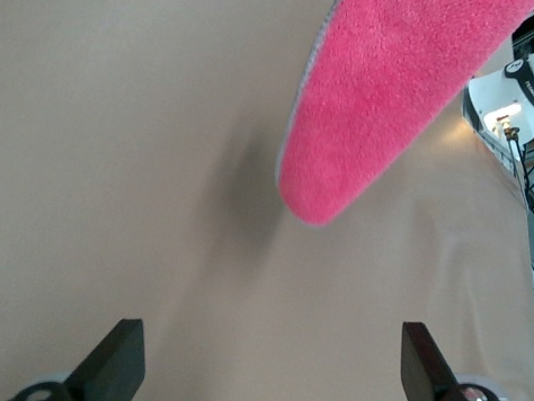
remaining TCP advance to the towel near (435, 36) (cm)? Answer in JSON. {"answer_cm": 6.6}
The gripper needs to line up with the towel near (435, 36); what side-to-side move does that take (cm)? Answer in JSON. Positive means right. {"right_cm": 7.7}
